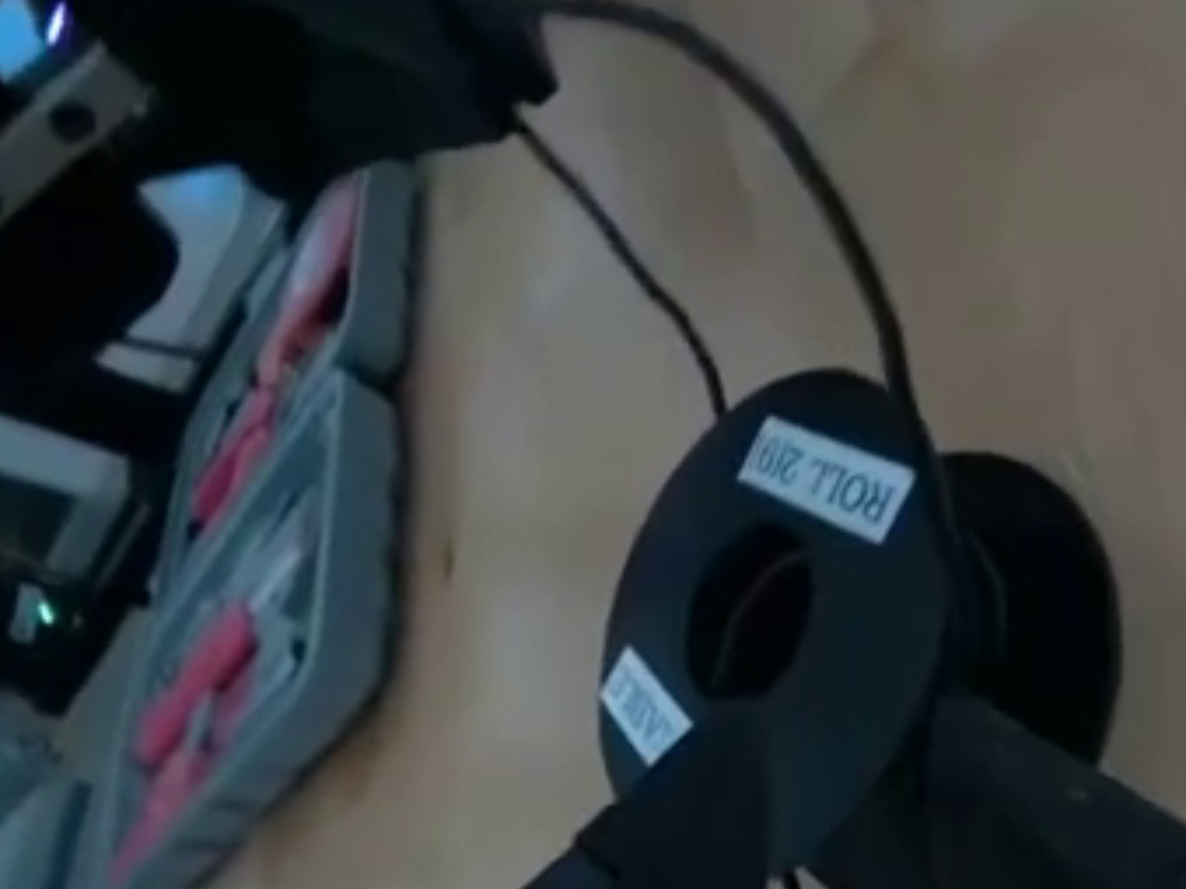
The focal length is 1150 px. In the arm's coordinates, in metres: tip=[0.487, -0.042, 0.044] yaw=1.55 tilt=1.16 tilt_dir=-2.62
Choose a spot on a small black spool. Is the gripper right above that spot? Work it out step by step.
Small black spool: at (830, 624)
Spot straight below the gripper: (1129, 828)
Error right in the image ≈ -0.014 m
Error up in the image ≈ 0.022 m
Image right, in the arm's axes = (cos(yaw), sin(yaw)) = (cos(1.55), sin(1.55)) = (0.021, 1.000)
Image up, in the arm's axes = (-sin(yaw), cos(yaw)) = (-1.000, 0.021)
Move = error right × image right + error up × image up = -0.014 × (0.021, 1.000) + 0.022 × (-1.000, 0.021) = (-0.022, -0.014) m
New position = tip + move = (0.487, -0.042) + (-0.022, -0.014) = (0.465, -0.056) m
Distance to move = √((-0.022)² + (-0.014)²) = 0.026 m
Lined up (within 0.02 m)? 0.026 ≥ 0.02, so no
